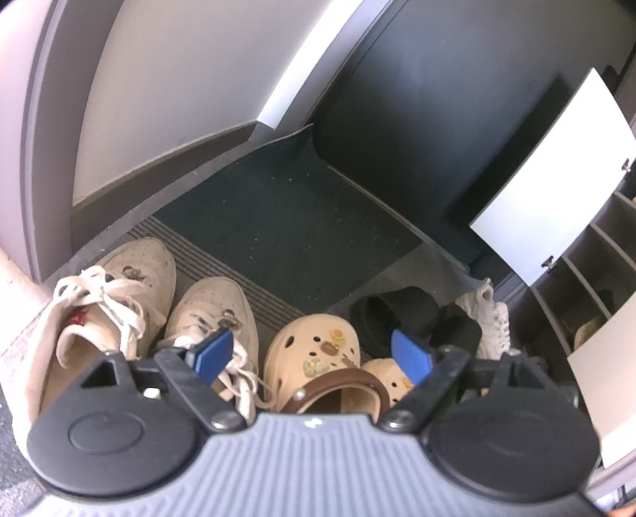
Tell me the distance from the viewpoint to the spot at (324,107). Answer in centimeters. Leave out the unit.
86.2
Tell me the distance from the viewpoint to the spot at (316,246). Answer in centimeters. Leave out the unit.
57.9
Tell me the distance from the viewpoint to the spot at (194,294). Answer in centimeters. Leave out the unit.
28.3
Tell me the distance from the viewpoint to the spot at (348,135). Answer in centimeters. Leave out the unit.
94.0
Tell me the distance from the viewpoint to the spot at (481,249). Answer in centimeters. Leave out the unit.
110.7
